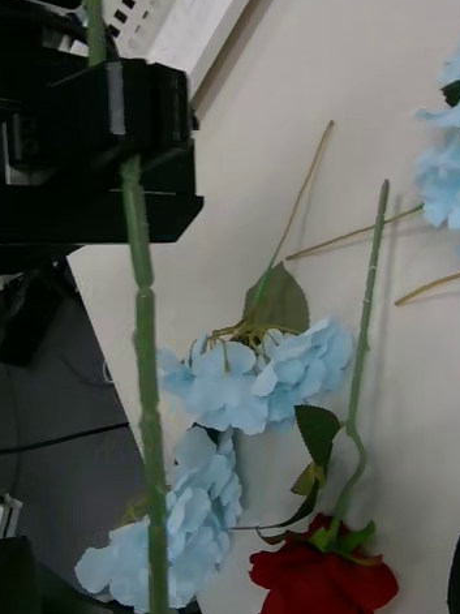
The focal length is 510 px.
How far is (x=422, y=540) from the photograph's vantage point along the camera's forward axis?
0.33m

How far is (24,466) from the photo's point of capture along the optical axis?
231.8 centimetres

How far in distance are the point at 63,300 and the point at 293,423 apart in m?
2.23

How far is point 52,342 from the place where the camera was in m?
2.44

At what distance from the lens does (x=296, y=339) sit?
1.245ft

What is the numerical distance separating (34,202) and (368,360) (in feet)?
0.97

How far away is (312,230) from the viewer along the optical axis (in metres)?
0.48

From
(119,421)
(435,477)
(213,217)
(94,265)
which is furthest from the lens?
(119,421)

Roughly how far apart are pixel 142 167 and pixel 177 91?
0.03 meters

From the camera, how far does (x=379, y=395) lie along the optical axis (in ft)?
1.24

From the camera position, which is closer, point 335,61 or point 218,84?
point 335,61

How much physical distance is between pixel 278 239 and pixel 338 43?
21.8cm

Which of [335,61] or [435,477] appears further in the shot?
[335,61]

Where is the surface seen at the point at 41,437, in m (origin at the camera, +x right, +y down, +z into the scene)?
(-0.830, 0.572, 2.255)

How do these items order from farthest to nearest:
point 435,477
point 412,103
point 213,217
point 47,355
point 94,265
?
1. point 47,355
2. point 94,265
3. point 213,217
4. point 412,103
5. point 435,477

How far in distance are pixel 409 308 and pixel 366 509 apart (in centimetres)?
14.8

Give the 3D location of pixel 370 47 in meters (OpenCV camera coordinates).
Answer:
(0.137, -0.252, 0.489)

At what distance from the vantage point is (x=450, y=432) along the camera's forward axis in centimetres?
33.5

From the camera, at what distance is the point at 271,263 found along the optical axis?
46.5 centimetres

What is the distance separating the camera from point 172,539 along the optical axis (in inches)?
15.32

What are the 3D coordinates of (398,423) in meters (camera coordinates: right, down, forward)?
(0.119, 0.082, 0.363)

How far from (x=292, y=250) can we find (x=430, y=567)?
28.1 centimetres

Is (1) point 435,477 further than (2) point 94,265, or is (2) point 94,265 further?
(2) point 94,265
